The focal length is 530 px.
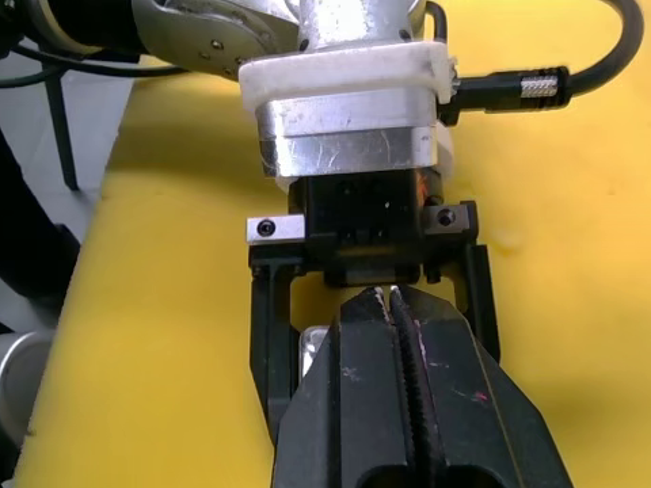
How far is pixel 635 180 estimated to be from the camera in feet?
0.799

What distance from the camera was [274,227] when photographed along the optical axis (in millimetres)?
177

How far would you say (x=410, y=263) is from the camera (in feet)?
0.616

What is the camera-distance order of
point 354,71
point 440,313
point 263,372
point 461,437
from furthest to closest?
point 263,372, point 354,71, point 440,313, point 461,437

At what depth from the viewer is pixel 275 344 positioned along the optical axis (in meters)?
0.170

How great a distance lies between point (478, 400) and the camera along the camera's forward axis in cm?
6.4

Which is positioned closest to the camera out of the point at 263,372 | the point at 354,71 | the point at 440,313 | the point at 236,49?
the point at 440,313

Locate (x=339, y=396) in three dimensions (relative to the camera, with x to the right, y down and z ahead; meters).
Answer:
(0.002, 0.019, 0.064)

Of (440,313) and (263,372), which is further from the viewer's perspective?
(263,372)

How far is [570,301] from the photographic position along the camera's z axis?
0.203 metres

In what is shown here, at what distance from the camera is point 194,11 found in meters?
0.210

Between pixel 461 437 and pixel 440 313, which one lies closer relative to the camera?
pixel 461 437

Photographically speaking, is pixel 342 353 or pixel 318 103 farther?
pixel 318 103

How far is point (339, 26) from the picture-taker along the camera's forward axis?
178 mm

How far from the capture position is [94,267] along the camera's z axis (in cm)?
23.1

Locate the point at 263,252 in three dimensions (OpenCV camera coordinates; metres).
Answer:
(-0.021, 0.003, 0.177)

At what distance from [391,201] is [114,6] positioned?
0.487ft

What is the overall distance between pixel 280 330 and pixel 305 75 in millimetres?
82

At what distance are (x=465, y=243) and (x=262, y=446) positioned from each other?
0.096 metres

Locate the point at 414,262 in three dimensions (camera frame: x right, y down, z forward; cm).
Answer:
(3.1, 0.7, 18.6)

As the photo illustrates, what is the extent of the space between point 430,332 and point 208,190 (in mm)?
197

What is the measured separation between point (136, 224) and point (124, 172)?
0.117 feet

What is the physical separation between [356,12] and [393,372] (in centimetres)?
14.5
